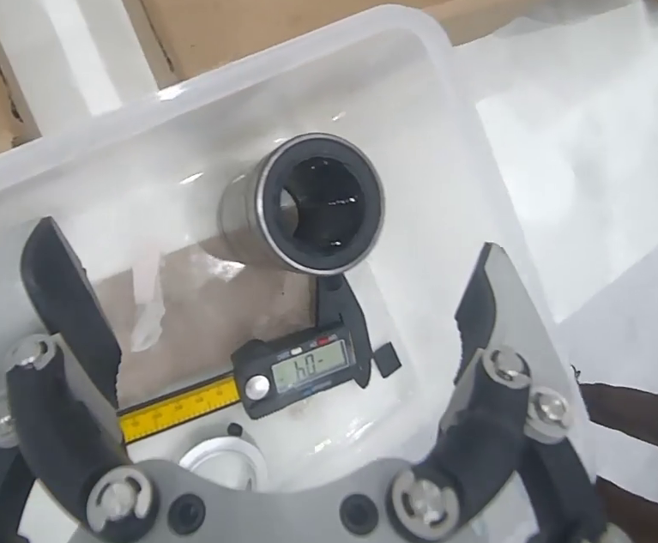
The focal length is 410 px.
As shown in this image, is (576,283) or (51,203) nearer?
(51,203)

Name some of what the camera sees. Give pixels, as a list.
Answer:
- metal sleeve [314, 212]
- clear tub [282, 49]

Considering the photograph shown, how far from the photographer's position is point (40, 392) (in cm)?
7.3

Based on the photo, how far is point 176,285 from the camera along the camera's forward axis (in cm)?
19.2

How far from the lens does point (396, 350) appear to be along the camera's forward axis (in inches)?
9.98

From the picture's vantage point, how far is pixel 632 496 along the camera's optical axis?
0.98m

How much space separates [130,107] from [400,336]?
0.654ft

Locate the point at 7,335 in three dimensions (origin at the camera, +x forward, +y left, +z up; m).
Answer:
(0.083, 0.071, -0.015)

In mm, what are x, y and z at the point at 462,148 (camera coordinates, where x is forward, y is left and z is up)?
(148, -47, 43)

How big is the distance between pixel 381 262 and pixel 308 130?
0.09 metres

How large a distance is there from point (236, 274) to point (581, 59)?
30.3 centimetres

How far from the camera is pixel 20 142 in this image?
15.7 centimetres

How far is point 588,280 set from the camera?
32.4 cm

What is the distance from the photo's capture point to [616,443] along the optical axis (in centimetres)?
150.9

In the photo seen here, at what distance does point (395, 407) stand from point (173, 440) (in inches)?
4.98

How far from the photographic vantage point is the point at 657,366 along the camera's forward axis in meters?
1.61

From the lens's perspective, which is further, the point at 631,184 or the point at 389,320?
the point at 631,184

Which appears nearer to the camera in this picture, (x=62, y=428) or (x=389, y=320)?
(x=62, y=428)
